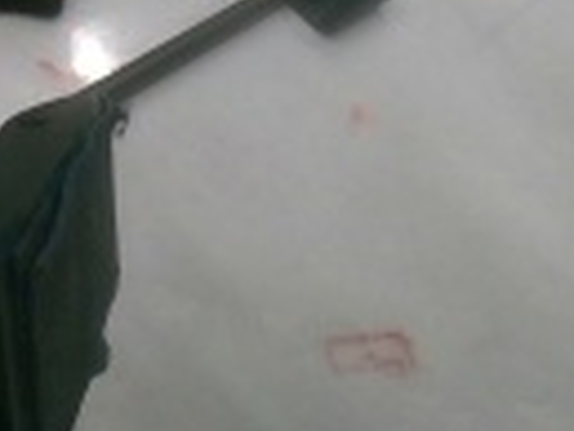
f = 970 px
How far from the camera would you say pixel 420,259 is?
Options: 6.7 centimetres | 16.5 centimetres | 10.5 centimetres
16.5 centimetres
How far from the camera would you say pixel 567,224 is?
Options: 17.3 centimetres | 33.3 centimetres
17.3 centimetres
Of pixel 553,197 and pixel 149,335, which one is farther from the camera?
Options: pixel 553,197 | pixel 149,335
pixel 553,197
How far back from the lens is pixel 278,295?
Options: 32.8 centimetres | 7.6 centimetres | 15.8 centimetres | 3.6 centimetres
15.8 centimetres
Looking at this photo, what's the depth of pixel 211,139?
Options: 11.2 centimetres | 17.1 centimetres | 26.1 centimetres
17.1 centimetres
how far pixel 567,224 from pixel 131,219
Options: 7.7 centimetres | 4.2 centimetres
7.7 centimetres
